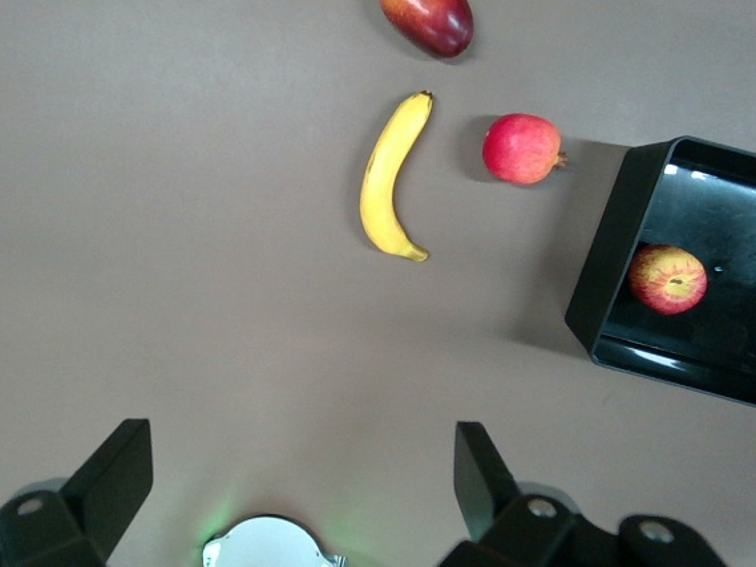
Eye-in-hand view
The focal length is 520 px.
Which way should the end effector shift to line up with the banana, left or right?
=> right
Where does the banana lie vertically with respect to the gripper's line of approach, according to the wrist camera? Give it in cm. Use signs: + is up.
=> +5.5
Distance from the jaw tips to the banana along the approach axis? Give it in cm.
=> 42.7
